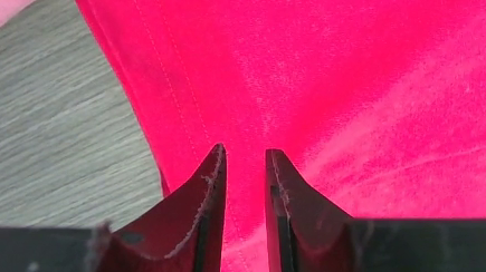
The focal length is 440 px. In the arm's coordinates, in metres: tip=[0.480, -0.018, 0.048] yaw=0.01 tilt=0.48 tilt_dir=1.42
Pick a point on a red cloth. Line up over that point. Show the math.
Red cloth: pixel (399, 25)
Where the gripper would land: (243, 119)
Error right in the picture ≈ 0.058 m
Error up in the picture ≈ 0.037 m
Picture right, in the arm's axes = (cos(yaw), sin(yaw)) = (cos(0.01), sin(0.01)) = (1.000, 0.010)
Picture up, in the arm's axes = (-sin(yaw), cos(yaw)) = (-0.010, 1.000)
Move = error right · picture right + error up · picture up = 0.058 · (1.000, 0.010) + 0.037 · (-0.010, 1.000) = (0.058, 0.038) m
New position = tip + move = (0.480, -0.018) + (0.058, 0.038) = (0.538, 0.020) m
Distance to move = √(0.058² + 0.038²) = 0.069 m
Lined up to begin with (within 0.02 m)? 0.069 ≥ 0.02, so no
